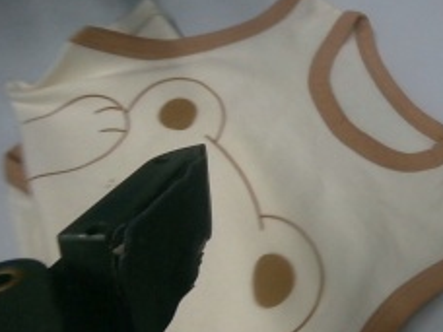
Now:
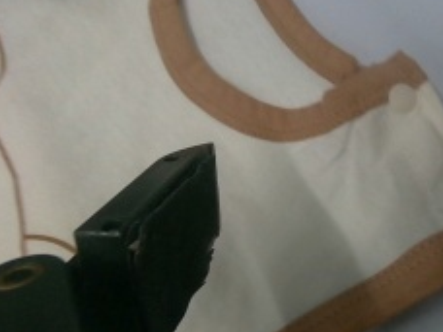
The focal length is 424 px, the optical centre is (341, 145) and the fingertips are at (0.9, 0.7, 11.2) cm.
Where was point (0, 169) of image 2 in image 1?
[237, 177]
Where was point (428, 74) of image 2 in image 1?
out of view
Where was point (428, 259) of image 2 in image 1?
out of view
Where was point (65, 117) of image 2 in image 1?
[268, 148]
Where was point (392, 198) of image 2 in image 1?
out of view
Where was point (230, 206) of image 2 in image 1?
[378, 207]
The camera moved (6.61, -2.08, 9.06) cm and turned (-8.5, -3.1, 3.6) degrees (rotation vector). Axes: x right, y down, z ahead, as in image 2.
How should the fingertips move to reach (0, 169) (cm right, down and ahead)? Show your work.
Match in image 1: (237, 177)
Lens distortion: small
With the camera's turn undone = (237, 177) rotated by (8.5, 3.1, -3.6) degrees = (261, 120)
Shift in x = 261 - 0 = 261 px
Pixels from centre = 261 - 341 = -80 px
Depth = (focal length * move right - pixels from centre * move ahead) / shift = (424 * 6.61 - (-80) * 9.06) / 261 = (2802.64 - (-724.8)) / 261 = 3527.44 / 261 = 13.5 cm
Right of the camera = (x - centre x) * depth / focal length = (0 - 341) * 13.5 / 424 = -10.9 cm
Down from the camera = (y - centre y) * depth / focal length = (169 - 145) * 13.5 / 424 = 0.8 cm
From the fingertips = (right, down, depth) - fingertips = (-10.9, 0.8, 13.5) - (0.9, 0.7, 11.2) = (-11.8, 0.1, 2.3) cm
Between the fingers? no
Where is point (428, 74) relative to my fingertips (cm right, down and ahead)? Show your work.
Match in image 1: out of view, so can't triangulate
Estimated depth ~ 14.0 cm
Right of the camera = (x - centre x) * depth / focal length = (428 - 341) * 14.0 / 424 = 2.9 cm
Down from the camera = (y - centre y) * depth / focal length = (74 - 145) * 14.0 / 424 = -2.3 cm
From the fingertips = (right, down, depth) - fingertips = (2.9, -2.3, 14.0) - (0.9, 0.7, 11.2) = (2.0, -3.0, 2.8) cm
Between the fingers? no
